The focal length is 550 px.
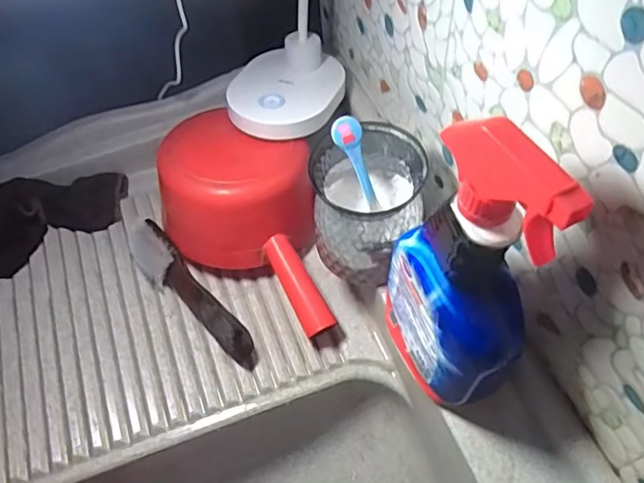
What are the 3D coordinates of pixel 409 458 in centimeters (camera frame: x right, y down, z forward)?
(9.4, 23.3, 59.0)

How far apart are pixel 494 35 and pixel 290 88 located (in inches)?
11.55

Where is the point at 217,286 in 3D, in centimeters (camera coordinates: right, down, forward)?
(-11.8, 5.1, 62.0)

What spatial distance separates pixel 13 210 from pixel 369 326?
0.43 metres

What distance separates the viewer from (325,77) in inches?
24.51

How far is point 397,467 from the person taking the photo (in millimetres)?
591

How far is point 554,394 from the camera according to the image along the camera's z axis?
454 millimetres

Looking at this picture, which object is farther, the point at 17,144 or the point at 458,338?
the point at 17,144

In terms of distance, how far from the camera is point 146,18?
0.51 meters

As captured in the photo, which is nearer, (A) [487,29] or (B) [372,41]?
(A) [487,29]

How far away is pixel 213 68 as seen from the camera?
66.4 centimetres

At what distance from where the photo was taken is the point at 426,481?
0.58 meters

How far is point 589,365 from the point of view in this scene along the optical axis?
0.39 m

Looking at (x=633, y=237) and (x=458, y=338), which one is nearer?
(x=633, y=237)

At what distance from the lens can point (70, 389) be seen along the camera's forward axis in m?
0.55

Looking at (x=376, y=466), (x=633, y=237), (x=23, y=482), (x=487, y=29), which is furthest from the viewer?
(x=376, y=466)

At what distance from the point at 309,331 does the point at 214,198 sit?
165 mm

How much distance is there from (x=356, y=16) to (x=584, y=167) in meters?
0.34

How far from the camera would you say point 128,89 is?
0.62 m

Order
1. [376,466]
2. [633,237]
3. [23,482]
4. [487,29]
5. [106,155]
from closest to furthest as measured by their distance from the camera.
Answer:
[633,237]
[487,29]
[23,482]
[376,466]
[106,155]

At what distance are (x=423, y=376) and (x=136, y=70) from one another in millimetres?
430

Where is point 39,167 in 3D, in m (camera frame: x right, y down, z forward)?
(-0.343, -0.090, 0.666)

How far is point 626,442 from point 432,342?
148mm
